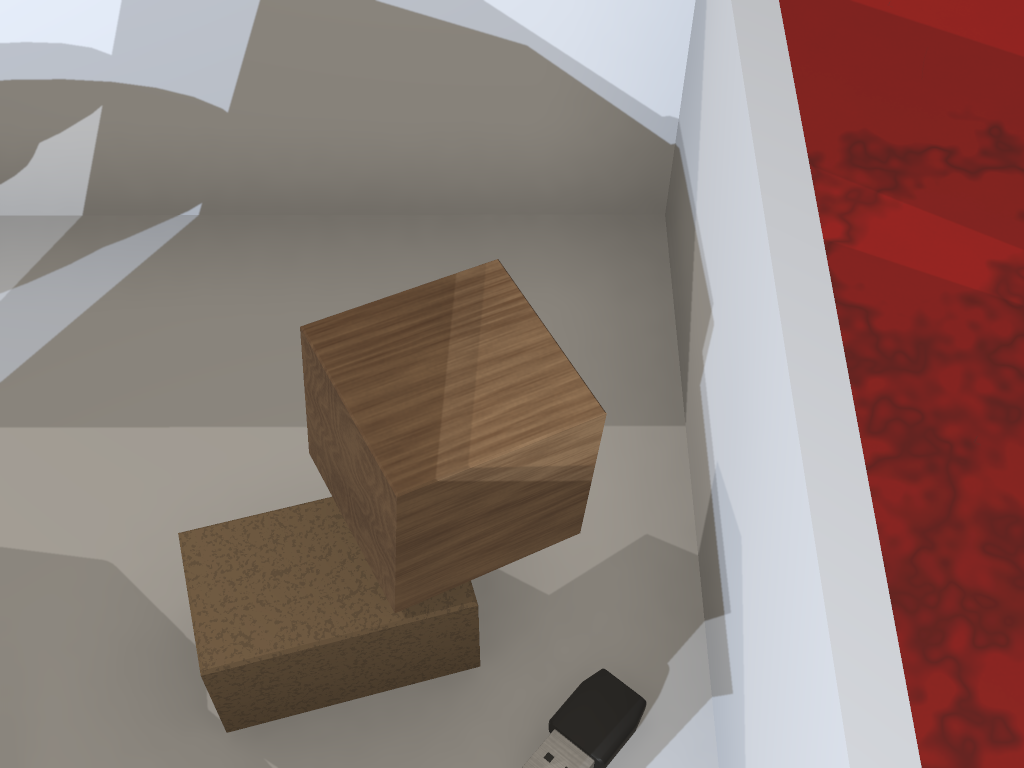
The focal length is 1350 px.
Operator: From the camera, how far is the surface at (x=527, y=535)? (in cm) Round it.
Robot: 30
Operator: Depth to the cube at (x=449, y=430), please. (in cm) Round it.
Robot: 27
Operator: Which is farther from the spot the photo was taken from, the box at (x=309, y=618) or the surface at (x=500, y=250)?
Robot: surface at (x=500, y=250)
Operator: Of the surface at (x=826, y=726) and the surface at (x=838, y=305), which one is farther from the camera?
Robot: surface at (x=838, y=305)
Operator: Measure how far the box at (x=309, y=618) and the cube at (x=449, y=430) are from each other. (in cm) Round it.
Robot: 6
